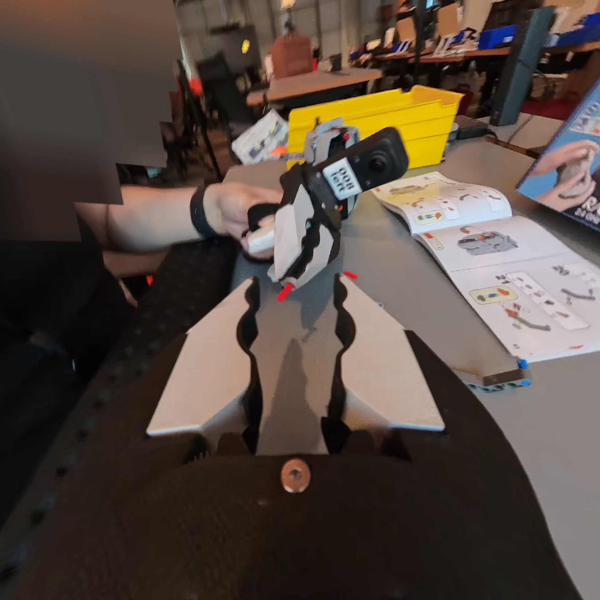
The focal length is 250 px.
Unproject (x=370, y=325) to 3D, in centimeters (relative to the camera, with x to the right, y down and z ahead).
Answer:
(2.7, 1.0, 9.6)

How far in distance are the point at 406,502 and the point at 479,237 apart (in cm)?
31.5

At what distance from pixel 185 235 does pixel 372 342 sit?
0.33 m

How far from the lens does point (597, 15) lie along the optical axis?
4.649ft

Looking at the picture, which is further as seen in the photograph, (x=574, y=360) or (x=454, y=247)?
(x=454, y=247)

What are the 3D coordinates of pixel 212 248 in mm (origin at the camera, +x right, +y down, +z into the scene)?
(-117, -69, 336)

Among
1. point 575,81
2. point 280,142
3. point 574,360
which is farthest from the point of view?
point 575,81

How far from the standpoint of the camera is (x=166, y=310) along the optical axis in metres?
0.25

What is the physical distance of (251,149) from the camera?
1.50 metres

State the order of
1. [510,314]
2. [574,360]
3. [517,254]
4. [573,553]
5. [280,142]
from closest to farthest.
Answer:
[573,553]
[574,360]
[510,314]
[517,254]
[280,142]

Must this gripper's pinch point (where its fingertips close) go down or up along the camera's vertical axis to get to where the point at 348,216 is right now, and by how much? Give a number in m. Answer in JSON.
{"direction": "up", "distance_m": 0.115}

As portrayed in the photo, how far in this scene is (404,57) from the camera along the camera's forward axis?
3.23m

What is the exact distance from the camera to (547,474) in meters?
0.14

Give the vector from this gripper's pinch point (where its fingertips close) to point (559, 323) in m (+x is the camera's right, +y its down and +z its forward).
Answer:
(0.206, 0.032, 0.045)

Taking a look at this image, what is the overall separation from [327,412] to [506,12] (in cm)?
535.8

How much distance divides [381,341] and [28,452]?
10.07 inches

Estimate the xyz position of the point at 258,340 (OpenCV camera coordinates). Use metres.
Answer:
(-0.039, 0.038, 0.236)

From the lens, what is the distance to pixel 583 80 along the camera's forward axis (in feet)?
6.93

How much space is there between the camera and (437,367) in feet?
0.26

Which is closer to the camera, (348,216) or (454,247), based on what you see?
(454,247)

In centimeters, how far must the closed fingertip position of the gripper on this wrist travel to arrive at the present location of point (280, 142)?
165.1

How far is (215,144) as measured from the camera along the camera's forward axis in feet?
13.32

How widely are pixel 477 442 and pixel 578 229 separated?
14.26 inches

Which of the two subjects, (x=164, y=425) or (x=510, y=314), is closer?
(x=164, y=425)

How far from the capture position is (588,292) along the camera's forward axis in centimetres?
21.4

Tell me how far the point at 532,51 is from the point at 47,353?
89.6 centimetres

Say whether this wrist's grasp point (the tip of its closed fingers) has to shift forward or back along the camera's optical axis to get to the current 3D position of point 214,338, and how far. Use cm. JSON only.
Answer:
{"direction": "back", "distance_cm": 6.3}
